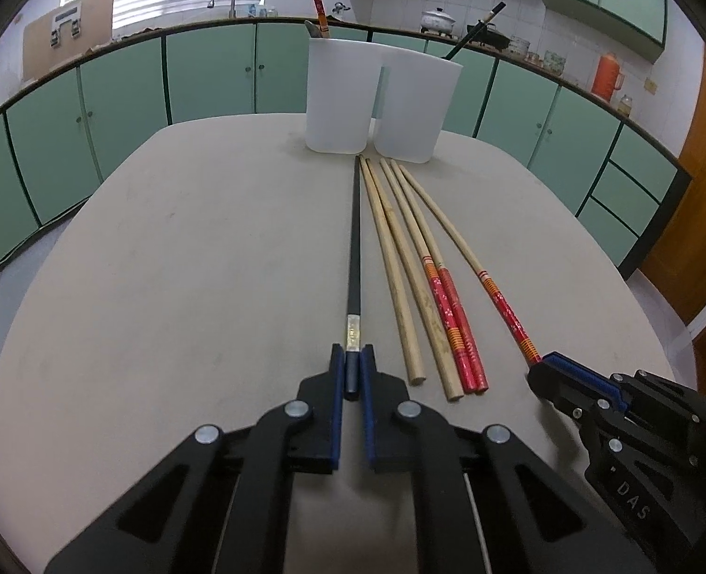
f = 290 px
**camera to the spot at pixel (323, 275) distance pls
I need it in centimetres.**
15.9

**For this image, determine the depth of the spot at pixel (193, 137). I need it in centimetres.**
28.9

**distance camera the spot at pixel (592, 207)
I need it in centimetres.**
106.8

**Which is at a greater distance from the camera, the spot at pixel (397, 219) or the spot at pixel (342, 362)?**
spot at pixel (397, 219)

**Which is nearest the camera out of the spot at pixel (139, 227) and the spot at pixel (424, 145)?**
spot at pixel (139, 227)

